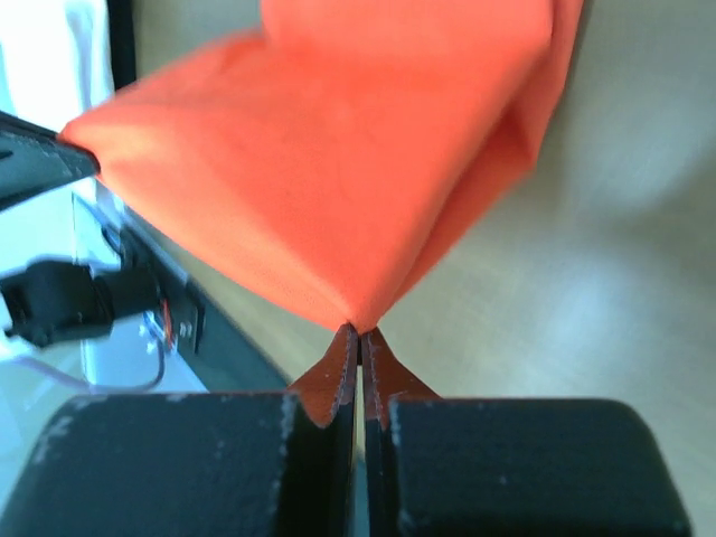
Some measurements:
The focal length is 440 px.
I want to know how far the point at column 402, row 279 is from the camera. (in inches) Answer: 6.5 inches
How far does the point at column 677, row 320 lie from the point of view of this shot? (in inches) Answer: 7.8 inches
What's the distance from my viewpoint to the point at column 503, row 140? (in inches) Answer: 8.6 inches
